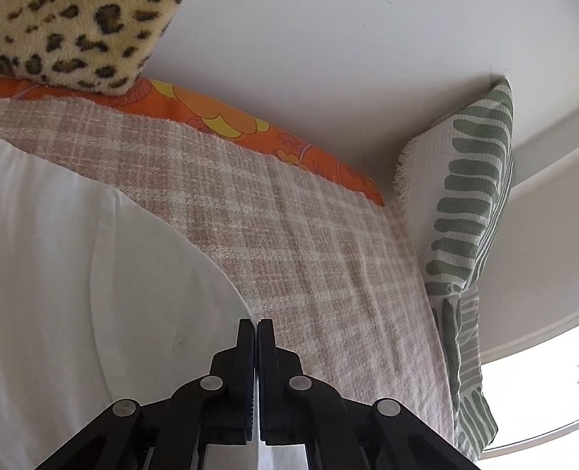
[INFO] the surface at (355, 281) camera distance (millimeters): 274
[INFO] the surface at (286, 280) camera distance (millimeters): 197
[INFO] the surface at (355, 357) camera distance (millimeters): 219
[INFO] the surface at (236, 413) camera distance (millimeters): 63
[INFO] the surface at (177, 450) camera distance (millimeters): 43
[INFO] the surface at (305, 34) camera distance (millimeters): 287
